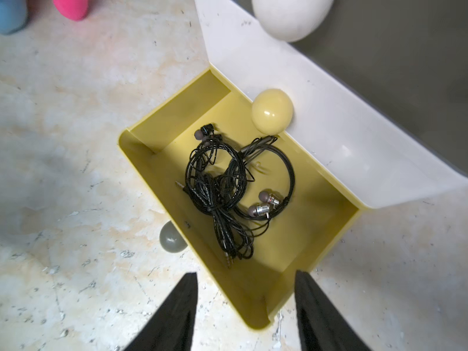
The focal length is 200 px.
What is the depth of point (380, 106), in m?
0.09
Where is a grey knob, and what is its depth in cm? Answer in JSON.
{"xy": [173, 244], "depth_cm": 17.3}
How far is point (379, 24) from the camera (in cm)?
6.7
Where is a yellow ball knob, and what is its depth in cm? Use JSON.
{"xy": [273, 107], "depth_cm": 12.4}
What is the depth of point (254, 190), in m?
0.22
